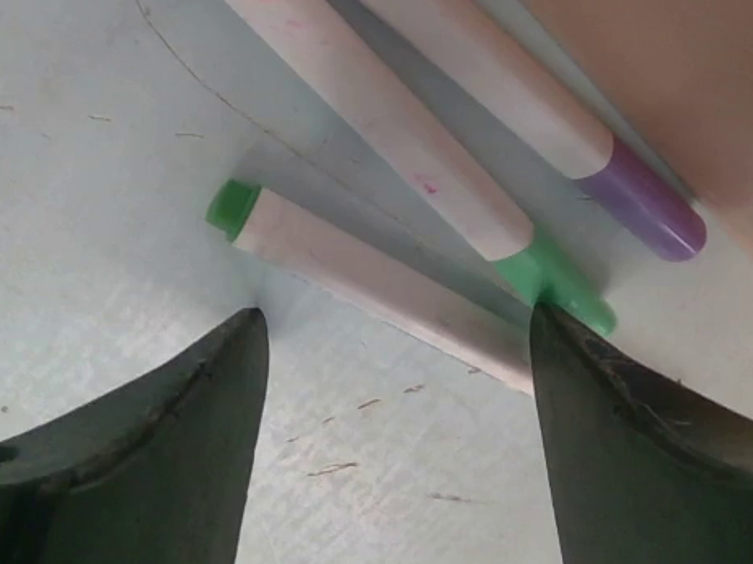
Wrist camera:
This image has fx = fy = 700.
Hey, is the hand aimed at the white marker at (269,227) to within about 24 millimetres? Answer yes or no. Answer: No.
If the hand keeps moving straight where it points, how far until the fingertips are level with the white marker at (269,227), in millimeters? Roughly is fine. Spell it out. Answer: Five millimetres.
